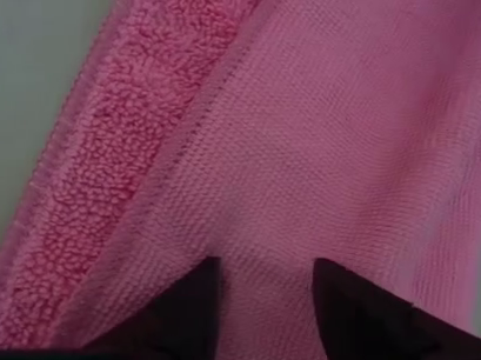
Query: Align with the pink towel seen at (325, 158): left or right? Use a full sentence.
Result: In the photo, the pink towel seen at (325, 158) is found to the right of the gripper.
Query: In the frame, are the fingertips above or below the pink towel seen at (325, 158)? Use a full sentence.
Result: The fingertips appear below the pink towel seen at (325, 158) in the frame.
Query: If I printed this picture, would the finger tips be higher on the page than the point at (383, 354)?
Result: Yes.
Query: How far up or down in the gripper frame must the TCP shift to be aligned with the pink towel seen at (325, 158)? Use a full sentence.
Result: Looking through the wrist camera, the vertical separation between the gripper's forward line and the pink towel seen at (325, 158) is 31 millimeters up.
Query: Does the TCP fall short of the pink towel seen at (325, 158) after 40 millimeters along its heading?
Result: no
